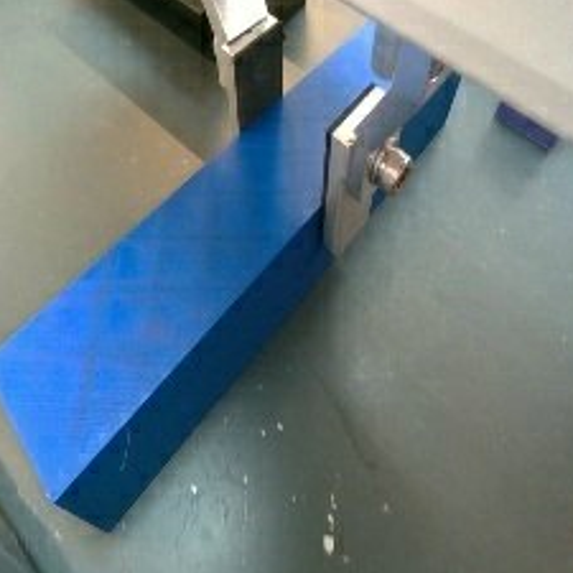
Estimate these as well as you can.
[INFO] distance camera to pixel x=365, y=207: 14 cm
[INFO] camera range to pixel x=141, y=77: 20 cm
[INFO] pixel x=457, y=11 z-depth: 6 cm
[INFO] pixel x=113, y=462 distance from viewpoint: 11 cm
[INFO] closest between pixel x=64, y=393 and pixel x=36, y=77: pixel x=64, y=393
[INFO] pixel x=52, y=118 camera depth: 19 cm
